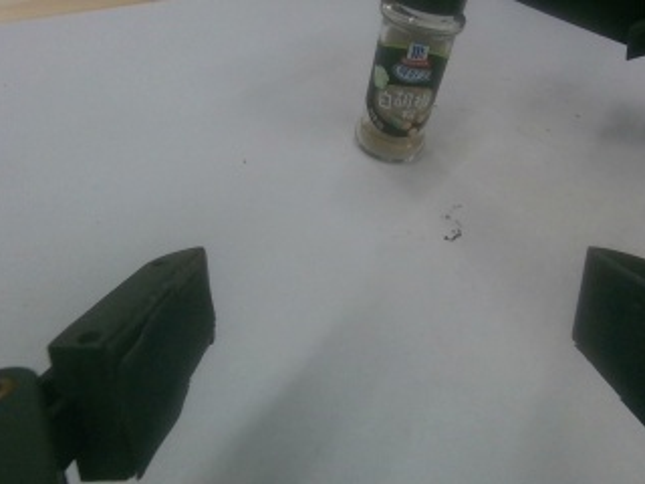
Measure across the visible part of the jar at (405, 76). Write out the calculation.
True size ≈ 3.6 cm
Endpoints: (371, 70), (440, 83)
Apparent size = √((440 - 371)² + (83 - 70)²) = 70 px
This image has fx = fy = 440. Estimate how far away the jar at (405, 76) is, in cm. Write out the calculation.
Distance = focal length · true size / apparent size = 440 · 3.6 / 70 = 22.6 cm
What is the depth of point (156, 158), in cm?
22.1
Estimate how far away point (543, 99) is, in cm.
35.1
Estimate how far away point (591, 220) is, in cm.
25.1
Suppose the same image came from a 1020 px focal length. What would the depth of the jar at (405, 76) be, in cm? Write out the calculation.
Distance = focal length · true size / apparent size = 1020 · 3.6 / 70 = 52.5 cm
